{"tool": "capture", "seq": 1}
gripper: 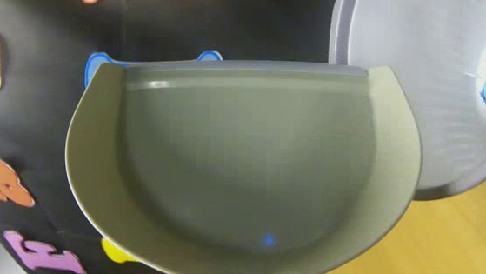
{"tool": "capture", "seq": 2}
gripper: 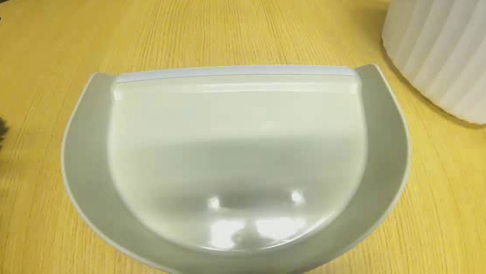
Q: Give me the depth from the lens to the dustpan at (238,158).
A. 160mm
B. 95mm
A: A
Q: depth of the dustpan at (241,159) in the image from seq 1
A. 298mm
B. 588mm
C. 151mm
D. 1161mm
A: C
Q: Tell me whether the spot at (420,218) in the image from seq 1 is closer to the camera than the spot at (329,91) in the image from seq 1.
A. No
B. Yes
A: A
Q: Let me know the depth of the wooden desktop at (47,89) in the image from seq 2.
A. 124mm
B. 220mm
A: B
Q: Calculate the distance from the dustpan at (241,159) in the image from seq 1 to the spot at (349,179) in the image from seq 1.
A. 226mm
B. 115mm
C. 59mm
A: C
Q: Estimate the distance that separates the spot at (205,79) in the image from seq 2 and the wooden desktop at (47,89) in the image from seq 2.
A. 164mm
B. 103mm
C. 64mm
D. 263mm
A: A
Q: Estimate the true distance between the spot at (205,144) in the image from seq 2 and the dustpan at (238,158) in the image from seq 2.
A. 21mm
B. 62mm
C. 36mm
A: A
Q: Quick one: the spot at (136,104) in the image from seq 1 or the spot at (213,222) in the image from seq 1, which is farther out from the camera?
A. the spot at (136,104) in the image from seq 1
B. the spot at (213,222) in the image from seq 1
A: A
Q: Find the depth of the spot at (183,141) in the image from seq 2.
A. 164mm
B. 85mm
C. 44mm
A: A
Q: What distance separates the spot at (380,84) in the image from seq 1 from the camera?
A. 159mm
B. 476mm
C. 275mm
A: A
